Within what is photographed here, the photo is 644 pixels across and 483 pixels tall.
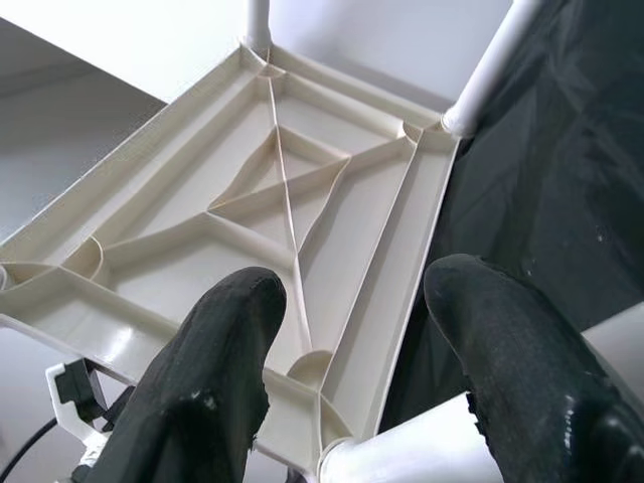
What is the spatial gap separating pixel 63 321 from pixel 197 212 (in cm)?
17.8

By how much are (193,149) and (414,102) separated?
0.343 metres

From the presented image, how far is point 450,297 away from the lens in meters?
0.089

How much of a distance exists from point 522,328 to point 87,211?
1.506 feet

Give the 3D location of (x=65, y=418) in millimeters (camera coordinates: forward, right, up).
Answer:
(297, -187, -132)

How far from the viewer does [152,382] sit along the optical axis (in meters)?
0.062

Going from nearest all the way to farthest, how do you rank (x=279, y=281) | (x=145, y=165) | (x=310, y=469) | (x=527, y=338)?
(x=527, y=338), (x=279, y=281), (x=310, y=469), (x=145, y=165)

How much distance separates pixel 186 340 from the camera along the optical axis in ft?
0.223

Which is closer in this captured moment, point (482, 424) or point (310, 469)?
point (482, 424)

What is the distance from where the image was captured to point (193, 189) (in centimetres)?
50.0

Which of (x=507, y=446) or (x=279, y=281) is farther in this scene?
(x=279, y=281)

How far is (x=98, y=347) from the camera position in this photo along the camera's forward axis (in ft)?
1.097

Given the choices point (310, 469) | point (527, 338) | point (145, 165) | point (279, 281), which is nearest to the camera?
point (527, 338)

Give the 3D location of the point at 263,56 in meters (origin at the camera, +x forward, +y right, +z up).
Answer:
(0.662, -0.096, 0.295)

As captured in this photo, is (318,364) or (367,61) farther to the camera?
(367,61)

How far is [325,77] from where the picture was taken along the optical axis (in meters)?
0.647

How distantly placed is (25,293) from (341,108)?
492mm

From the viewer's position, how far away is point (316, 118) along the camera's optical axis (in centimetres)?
65.5

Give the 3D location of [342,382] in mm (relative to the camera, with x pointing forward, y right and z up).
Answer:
(390, 20, -140)

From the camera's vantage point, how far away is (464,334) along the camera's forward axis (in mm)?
81

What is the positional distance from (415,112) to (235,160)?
0.964 ft

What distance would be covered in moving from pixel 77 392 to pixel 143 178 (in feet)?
0.825

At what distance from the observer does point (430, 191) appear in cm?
61.5
